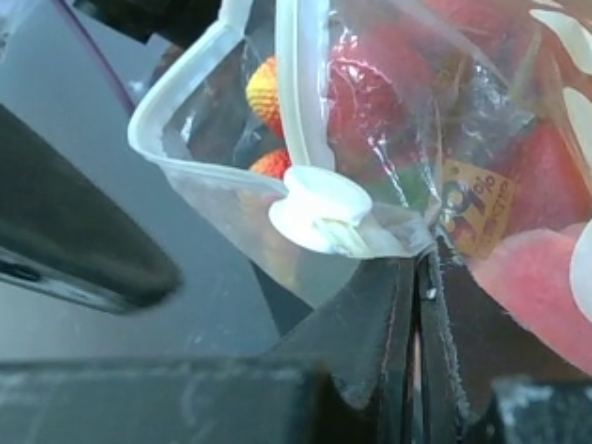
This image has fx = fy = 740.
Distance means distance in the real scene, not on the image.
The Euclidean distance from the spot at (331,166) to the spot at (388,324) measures fifty-five millimetres.
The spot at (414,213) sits one hundred thirty-eight millimetres from the camera.
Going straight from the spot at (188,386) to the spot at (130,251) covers seventy-seven millimetres.
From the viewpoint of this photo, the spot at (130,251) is one hundred ten millimetres away.
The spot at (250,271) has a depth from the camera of five hundred four millimetres.
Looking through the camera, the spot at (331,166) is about one hundred forty-one millimetres away.
